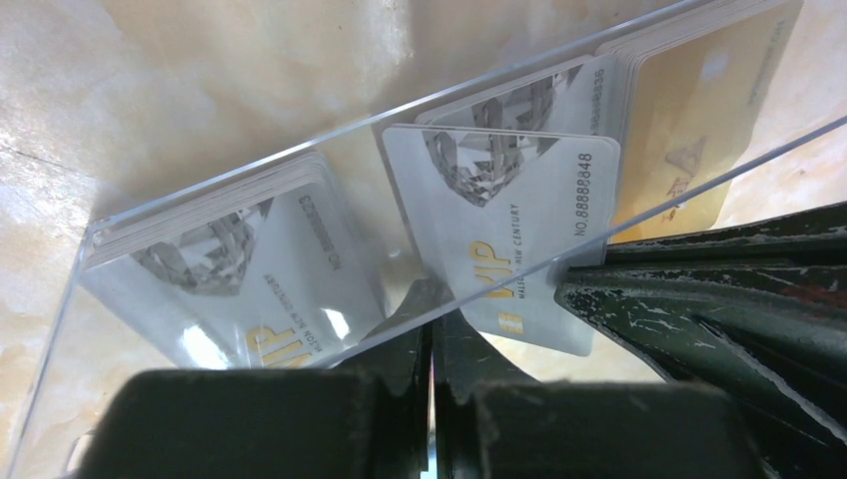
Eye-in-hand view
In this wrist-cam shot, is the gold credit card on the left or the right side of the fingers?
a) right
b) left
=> a
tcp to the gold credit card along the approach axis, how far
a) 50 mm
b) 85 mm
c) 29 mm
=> c
